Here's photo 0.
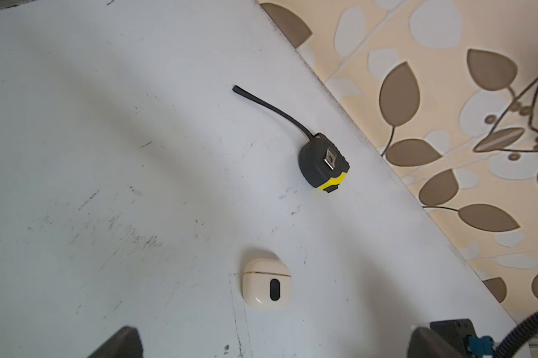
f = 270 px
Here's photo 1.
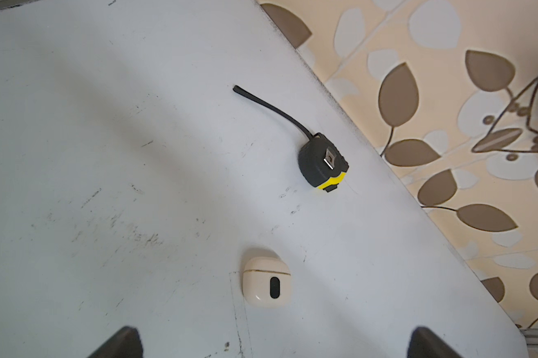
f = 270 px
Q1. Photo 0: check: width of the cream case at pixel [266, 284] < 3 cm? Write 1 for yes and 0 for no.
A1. 0

